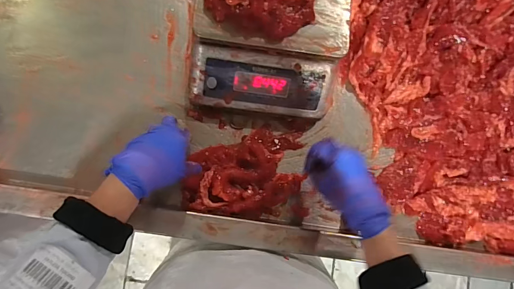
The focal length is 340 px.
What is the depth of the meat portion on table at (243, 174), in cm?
54.4
